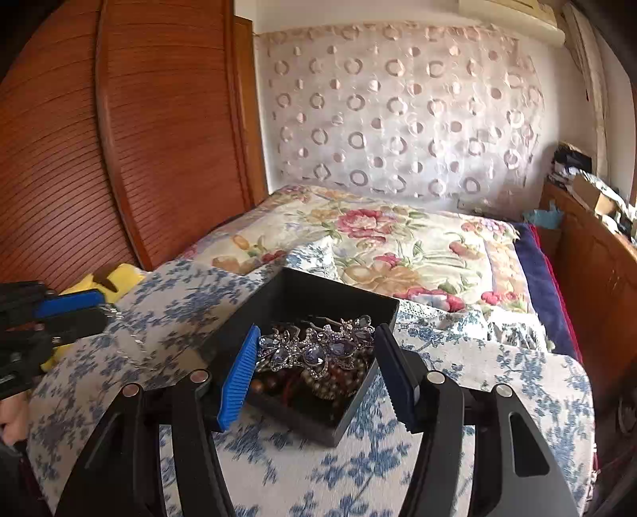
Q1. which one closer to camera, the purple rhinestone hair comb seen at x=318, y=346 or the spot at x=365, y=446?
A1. purple rhinestone hair comb seen at x=318, y=346

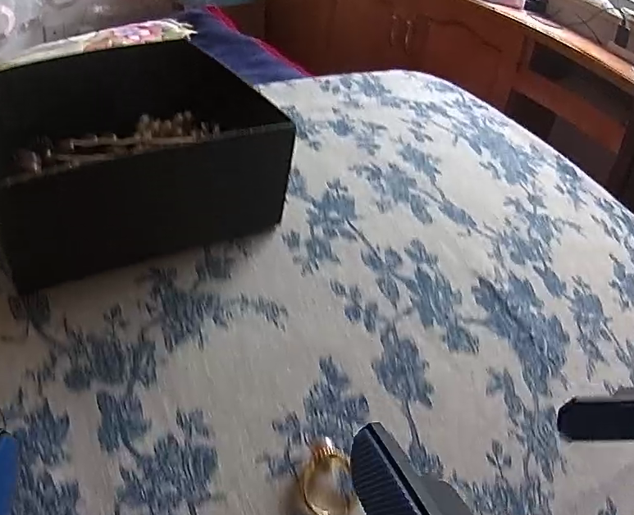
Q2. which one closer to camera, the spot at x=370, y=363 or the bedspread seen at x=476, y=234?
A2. spot at x=370, y=363

